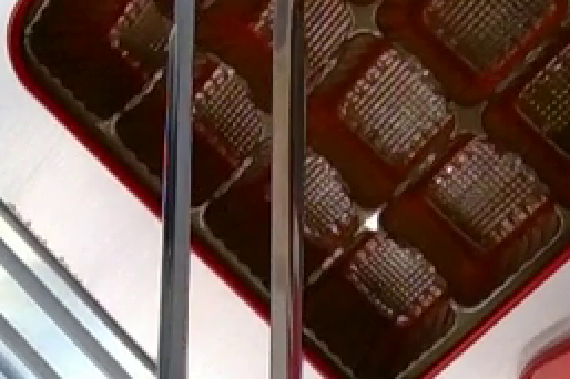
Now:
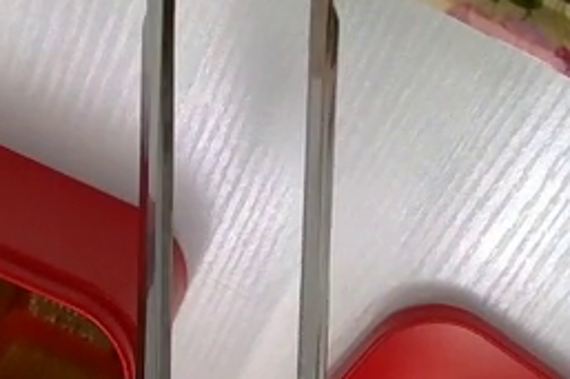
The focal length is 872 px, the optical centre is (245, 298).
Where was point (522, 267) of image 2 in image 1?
out of view
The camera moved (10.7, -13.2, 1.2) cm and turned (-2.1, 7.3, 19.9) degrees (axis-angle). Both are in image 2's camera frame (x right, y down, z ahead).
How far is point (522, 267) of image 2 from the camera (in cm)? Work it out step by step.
Same point in image 1: out of view, so can't triangulate
Estimated depth ≈ 23.9 cm
